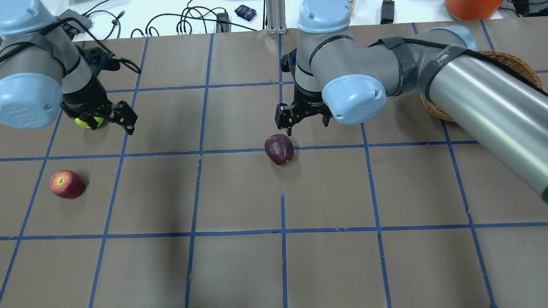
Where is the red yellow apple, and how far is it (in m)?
(65, 184), 0.806 m
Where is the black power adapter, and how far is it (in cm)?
(223, 23), 117.2 cm
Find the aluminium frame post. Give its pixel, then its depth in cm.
(275, 9), 97.7 cm
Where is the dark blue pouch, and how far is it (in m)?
(246, 13), 1.209 m
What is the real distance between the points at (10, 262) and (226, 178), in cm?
60.7
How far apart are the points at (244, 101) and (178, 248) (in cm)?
47.9
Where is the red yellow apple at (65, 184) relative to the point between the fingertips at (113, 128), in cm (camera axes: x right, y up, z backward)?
-18.2, -14.1, -9.6
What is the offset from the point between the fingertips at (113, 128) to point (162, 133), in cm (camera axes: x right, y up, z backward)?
3.2, 0.5, -22.6
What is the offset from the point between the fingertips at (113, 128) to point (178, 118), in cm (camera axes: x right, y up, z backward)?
7.8, 5.2, -23.8
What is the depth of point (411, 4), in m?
1.206
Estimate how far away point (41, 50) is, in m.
0.430
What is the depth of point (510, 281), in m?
0.716
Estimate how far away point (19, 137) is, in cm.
95.4
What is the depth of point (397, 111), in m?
0.910
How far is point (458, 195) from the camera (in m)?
0.802
